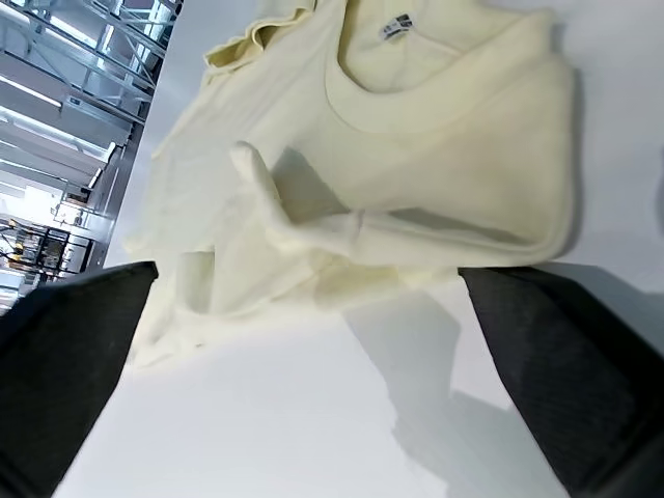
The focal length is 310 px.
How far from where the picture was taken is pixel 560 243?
0.262 ft

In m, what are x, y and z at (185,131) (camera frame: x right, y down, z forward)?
(-0.163, -0.148, 0.353)

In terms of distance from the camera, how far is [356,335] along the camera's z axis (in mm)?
109

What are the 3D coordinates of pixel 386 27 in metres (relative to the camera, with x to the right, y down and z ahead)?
(0.029, -0.120, 0.161)

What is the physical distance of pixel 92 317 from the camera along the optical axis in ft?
0.230

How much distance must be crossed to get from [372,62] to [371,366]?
14.0 cm

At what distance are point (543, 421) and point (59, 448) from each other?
0.095 meters

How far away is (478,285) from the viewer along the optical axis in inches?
3.04

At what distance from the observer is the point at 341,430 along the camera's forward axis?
0.120 metres

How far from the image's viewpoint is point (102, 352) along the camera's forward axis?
0.241ft

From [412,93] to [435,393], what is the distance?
0.112 m

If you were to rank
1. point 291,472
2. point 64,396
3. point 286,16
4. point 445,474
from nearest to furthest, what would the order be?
point 64,396 < point 445,474 < point 291,472 < point 286,16

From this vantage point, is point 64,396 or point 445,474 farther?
point 445,474

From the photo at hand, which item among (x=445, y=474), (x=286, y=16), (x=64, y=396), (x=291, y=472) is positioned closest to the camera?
(x=64, y=396)

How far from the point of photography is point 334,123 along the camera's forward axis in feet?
0.477

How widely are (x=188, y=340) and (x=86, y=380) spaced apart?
0.114m

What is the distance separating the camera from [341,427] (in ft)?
0.396

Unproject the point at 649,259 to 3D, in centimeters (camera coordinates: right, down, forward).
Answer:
(7.5, -0.1, 7.3)

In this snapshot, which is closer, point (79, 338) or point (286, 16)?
point (79, 338)

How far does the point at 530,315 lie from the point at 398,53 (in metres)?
0.135

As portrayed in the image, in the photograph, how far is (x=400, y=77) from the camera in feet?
0.450

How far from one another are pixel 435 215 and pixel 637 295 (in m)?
0.050

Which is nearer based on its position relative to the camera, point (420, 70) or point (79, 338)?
point (79, 338)
